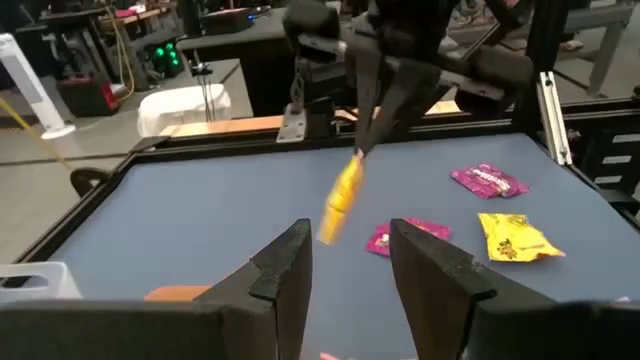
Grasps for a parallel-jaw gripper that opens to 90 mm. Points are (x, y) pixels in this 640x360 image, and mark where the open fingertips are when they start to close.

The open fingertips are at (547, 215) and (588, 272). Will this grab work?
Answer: No

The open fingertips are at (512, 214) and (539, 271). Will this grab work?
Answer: Yes

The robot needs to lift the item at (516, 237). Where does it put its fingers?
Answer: [[474, 246], [548, 236]]

